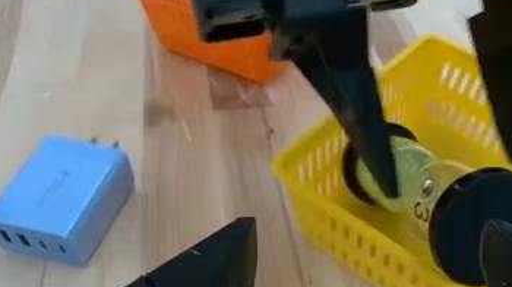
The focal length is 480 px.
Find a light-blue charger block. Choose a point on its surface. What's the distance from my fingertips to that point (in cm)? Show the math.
Where the fingertips would meet: at (371, 238), depth ≈ 10.9 cm
Light-blue charger block: at (59, 198), depth ≈ 22.2 cm
Ahead = object depth - fingertip depth = 22.2 - 10.9 = 11.3 cm
Right of the fingertips ≈ -13.6 cm
Down from the fingertips ≈ 0.0 cm
Distance = √(ahead² + right² + down²) = √(11.3² + (-13.6)² + 0.0²) = 17.7 cm
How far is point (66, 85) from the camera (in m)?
0.316
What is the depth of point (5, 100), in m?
0.300
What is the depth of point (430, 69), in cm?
29.5
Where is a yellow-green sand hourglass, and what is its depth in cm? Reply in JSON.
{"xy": [443, 202], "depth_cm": 17.3}
